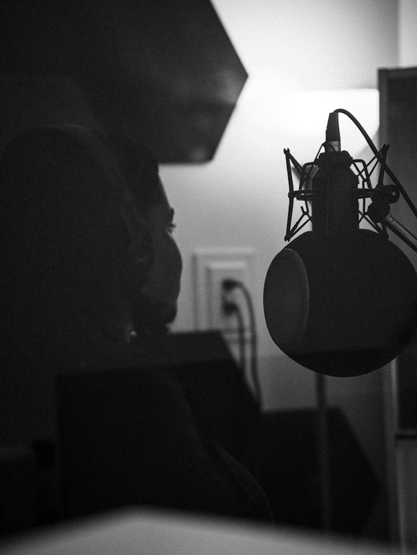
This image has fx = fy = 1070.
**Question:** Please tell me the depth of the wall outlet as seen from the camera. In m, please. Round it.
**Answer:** 1.6

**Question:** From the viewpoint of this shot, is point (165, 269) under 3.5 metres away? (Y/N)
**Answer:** Y.

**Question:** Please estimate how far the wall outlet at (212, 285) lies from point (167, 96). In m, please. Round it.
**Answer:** 0.3

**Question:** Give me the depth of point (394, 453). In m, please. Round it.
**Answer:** 1.5

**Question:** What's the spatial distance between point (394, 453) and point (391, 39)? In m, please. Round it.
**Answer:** 0.6

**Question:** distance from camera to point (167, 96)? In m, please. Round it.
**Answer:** 1.6

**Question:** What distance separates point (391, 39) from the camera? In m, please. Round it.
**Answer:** 1.6

